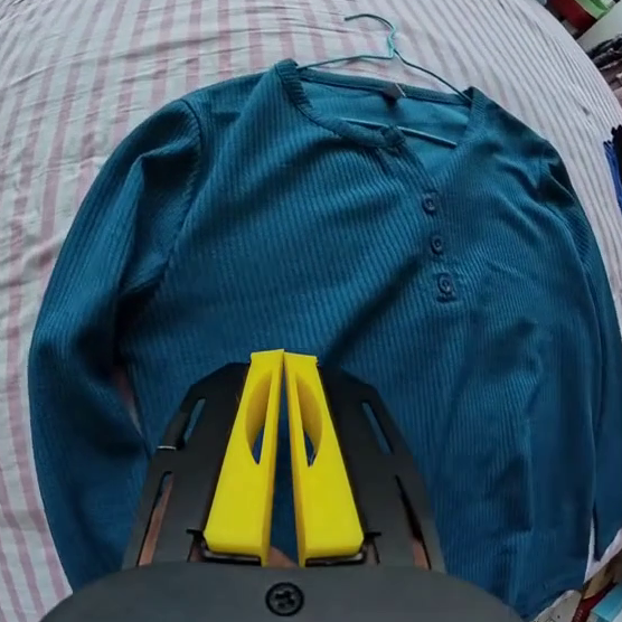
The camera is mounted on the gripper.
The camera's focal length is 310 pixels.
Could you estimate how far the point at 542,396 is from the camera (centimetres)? 32.2 centimetres.
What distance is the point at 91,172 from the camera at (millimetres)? 267 millimetres.
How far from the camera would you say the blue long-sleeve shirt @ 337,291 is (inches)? 11.1 inches.
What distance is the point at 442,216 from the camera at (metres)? 0.319 metres.
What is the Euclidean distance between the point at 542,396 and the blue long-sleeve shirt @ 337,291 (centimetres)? 28.9 centimetres.
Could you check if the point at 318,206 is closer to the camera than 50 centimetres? Yes.
